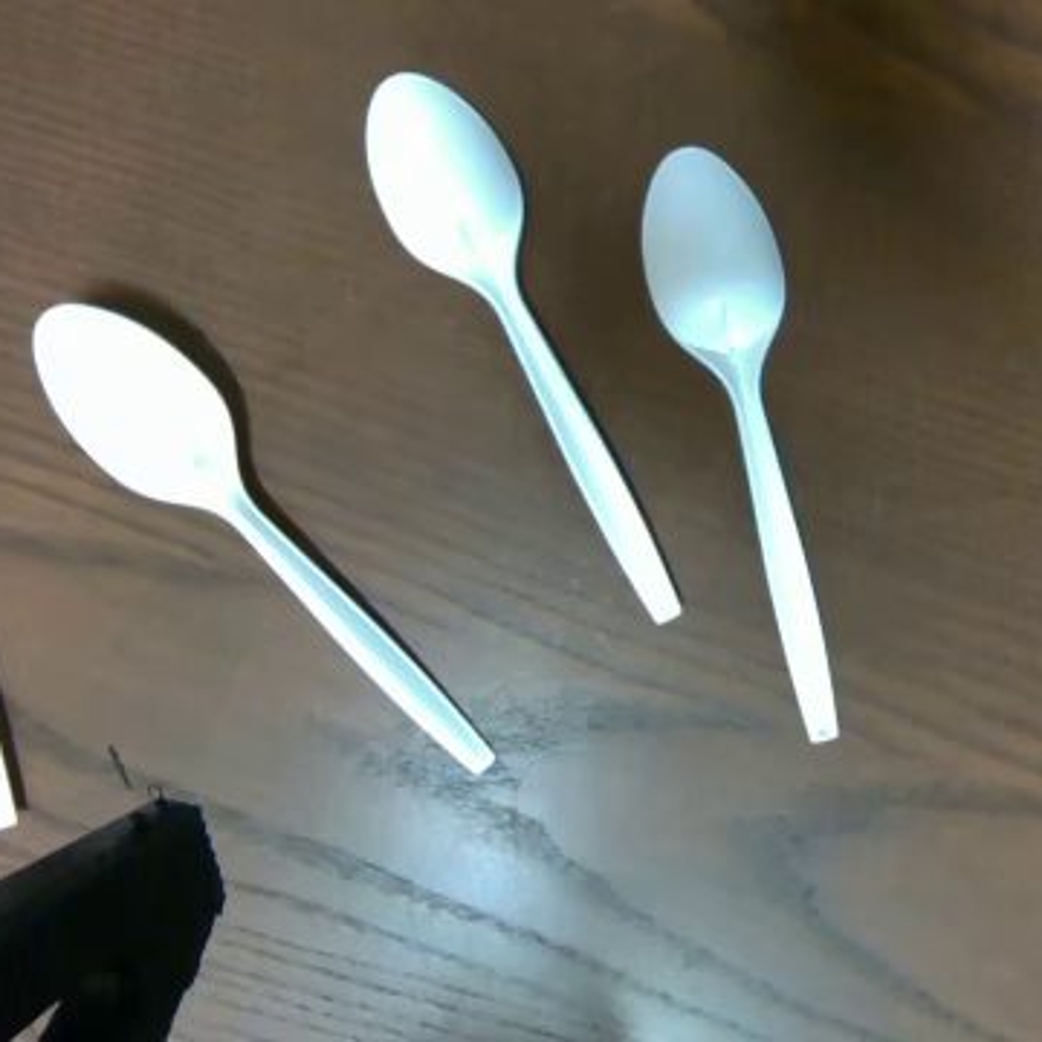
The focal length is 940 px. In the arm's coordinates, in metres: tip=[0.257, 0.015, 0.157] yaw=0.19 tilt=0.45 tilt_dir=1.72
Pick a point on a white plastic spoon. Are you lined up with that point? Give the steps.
White plastic spoon: at (134, 400)
Going straight down, the gripper lands at: (624, 637)
Error right in the image: about -0.135 m
Error up in the image: about 0.064 m
Image right, in the arm's axes = (cos(yaw), sin(yaw)) = (cos(0.19), sin(0.19)) = (0.982, 0.189)
Image up, in the arm's axes = (-sin(yaw), cos(yaw)) = (-0.189, 0.982)
Move = error right * image right + error up * image up = -0.135 * (0.982, 0.189) + 0.064 * (-0.189, 0.982) = (-0.145, 0.037) m
Target = tip + move = (0.257, 0.015) + (-0.145, 0.037) = (0.112, 0.052) m
Length of the move = sqrt((-0.145)^2 + 0.037^2) = 0.150 m
Lined up (within 0.02 m)? 0.150 >= 0.02, so no
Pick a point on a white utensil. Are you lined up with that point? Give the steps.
White utensil: at (450, 198)
Going straight down, the gripper lands at: (624, 637)
Error right in the image: about -0.049 m
Error up in the image: about 0.120 m
Image right, in the arm's axes = (cos(yaw), sin(yaw)) = (cos(0.19), sin(0.19)) = (0.982, 0.189)
Image up, in the arm's axes = (-sin(yaw), cos(yaw)) = (-0.189, 0.982)
Move = error right * image right + error up * image up = -0.049 * (0.982, 0.189) + 0.120 * (-0.189, 0.982) = (-0.071, 0.109) m
Target = tip + move = (0.257, 0.015) + (-0.071, 0.109) = (0.186, 0.124) m
Length of the move = sqrt((-0.071)^2 + 0.109^2) = 0.130 m
Lined up (within 0.02 m)? 0.130 >= 0.02, so no
